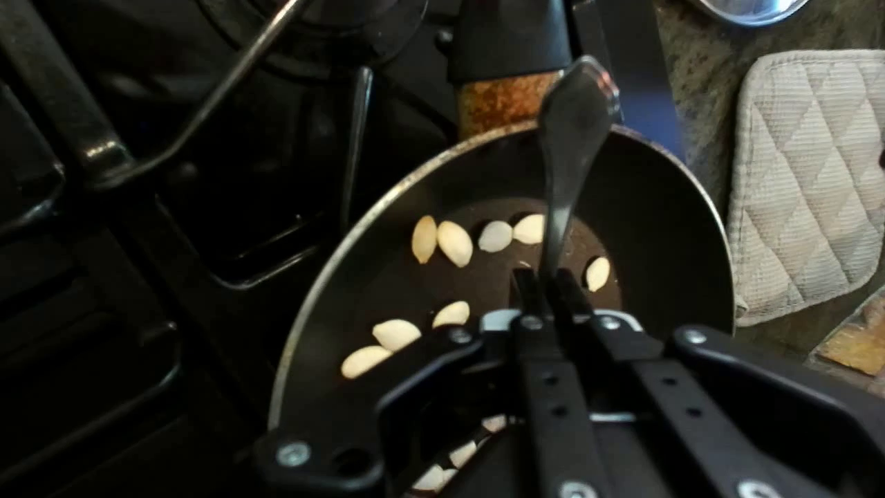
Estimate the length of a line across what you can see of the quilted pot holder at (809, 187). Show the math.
Real size ≈ 20.3 cm
Opposite edges: (805, 50), (805, 308)
Apparent size = 308 - 50 = 258 px
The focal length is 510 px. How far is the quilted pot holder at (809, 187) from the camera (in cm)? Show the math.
Distance = focal length · real size / apparent size = 510 · 20.3 / 258 = 40.1 cm
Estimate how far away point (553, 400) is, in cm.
9.1
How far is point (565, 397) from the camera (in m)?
0.092
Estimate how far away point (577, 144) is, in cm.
14.0
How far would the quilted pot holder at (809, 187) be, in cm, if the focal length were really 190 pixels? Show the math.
Distance = focal length · real size / apparent size = 190 · 20.3 / 258 = 14.9 cm
